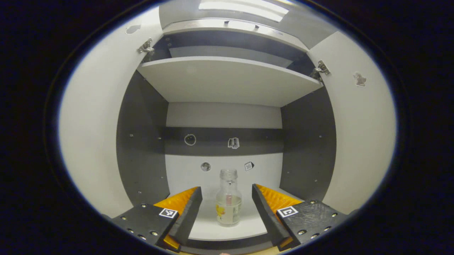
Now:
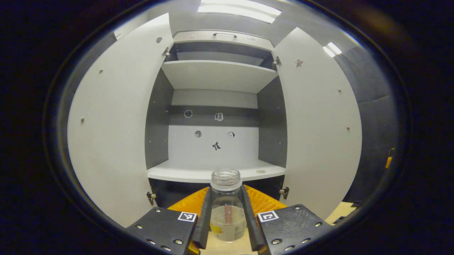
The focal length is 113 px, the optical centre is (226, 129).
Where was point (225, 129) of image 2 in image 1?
[242, 158]
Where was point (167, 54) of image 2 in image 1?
[149, 49]
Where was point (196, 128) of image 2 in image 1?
[202, 159]
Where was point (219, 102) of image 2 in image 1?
[232, 121]
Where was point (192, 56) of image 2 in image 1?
[192, 53]
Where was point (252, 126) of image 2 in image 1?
[276, 153]
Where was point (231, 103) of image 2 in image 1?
[249, 123]
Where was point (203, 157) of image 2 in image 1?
[213, 194]
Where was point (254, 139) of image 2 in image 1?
[278, 168]
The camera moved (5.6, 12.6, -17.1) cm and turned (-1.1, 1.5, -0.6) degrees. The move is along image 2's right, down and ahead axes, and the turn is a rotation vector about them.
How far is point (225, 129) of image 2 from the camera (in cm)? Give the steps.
Match in image 1: (242, 158)
Lens distortion: too large to triangulate
Depth by eye ≈ 60.2 cm
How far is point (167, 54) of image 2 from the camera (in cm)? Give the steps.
Match in image 1: (149, 49)
Lens distortion: too large to triangulate
Depth by eye ≈ 31.4 cm
